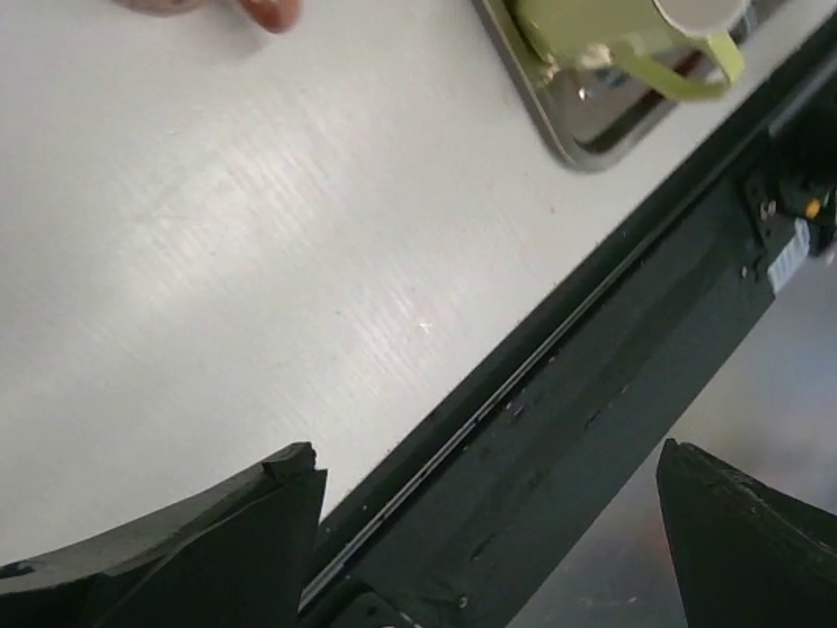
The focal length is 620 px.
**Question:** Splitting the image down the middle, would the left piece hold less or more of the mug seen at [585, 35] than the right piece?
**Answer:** less

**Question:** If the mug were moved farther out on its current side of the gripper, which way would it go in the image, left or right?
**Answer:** right

